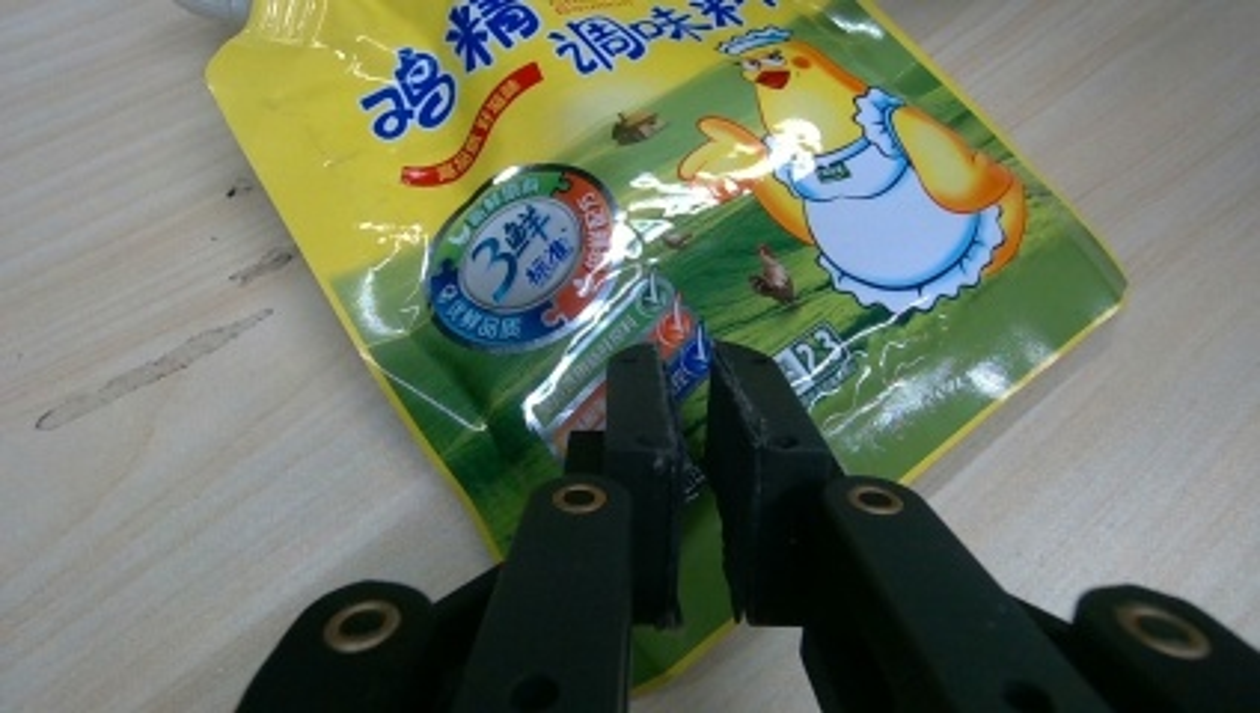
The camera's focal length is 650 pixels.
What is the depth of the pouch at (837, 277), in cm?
13.5
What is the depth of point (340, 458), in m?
0.13
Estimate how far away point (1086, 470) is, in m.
0.13
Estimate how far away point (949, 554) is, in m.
0.06
